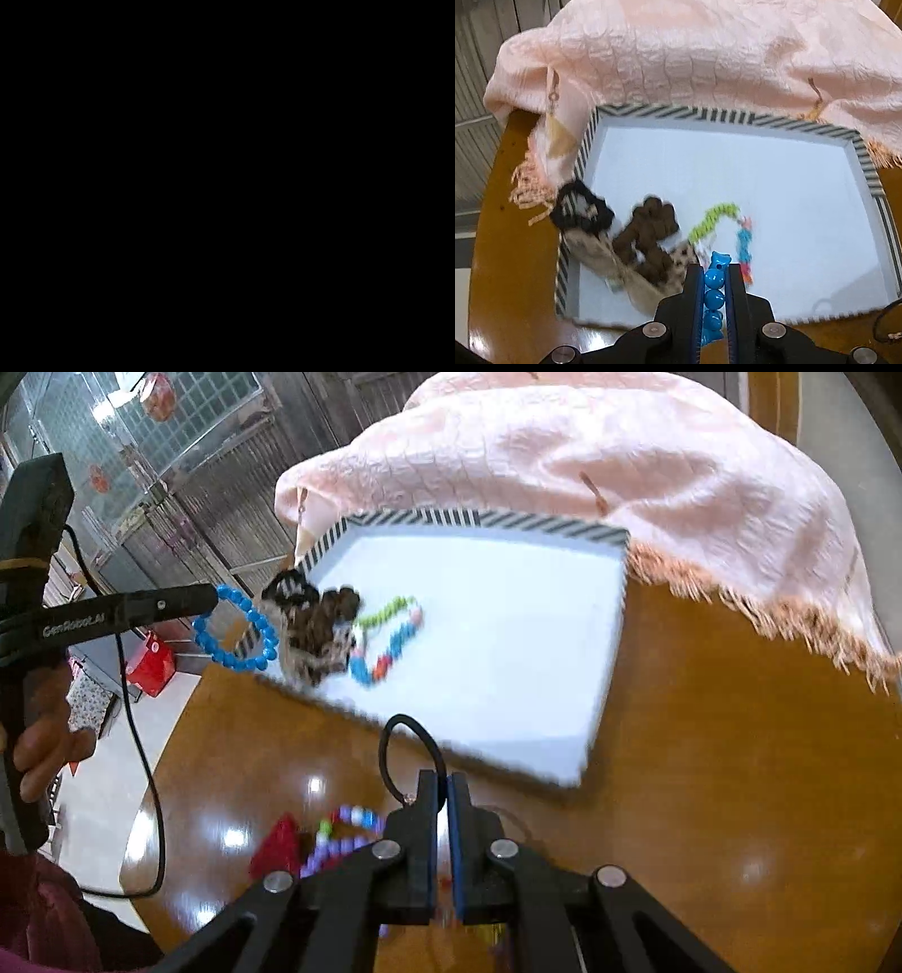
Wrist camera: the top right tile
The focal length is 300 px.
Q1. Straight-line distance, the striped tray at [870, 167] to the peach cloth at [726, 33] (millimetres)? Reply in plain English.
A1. The striped tray at [870, 167] and the peach cloth at [726, 33] are 234 mm apart.

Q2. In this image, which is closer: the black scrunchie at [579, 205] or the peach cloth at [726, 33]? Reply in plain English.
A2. Between the black scrunchie at [579, 205] and the peach cloth at [726, 33], the one closer to the camera is the black scrunchie.

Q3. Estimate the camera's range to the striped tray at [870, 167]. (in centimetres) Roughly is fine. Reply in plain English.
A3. The range from the camera to the striped tray at [870, 167] is 30 cm.

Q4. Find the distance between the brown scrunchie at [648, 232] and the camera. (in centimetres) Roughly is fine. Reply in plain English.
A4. In camera coordinates, the brown scrunchie at [648, 232] has a depth of 25 cm.

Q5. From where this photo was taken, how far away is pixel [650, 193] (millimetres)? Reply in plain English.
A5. The camera is separated from pixel [650, 193] by 298 mm.

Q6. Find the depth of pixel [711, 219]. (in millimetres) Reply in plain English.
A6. In this image, the depth of pixel [711, 219] is roughly 281 mm.

